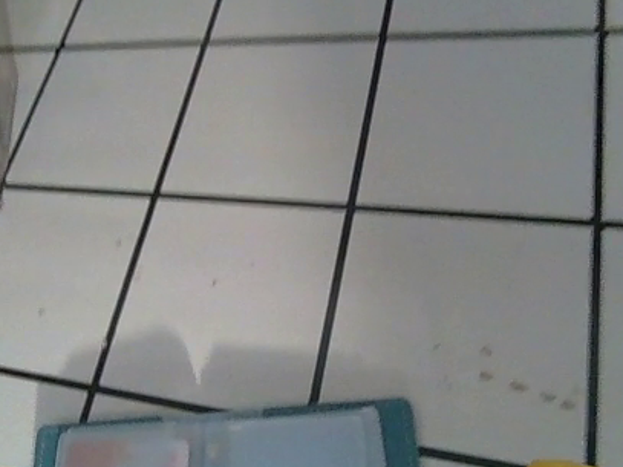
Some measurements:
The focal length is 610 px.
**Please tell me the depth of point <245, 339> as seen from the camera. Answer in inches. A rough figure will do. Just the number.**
10

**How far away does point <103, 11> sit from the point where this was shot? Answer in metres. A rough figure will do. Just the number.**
0.38

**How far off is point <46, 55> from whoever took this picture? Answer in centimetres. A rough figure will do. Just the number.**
37

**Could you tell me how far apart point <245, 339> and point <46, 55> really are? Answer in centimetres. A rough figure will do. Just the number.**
24

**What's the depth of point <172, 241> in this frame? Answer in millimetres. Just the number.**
287

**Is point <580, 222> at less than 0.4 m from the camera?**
Yep

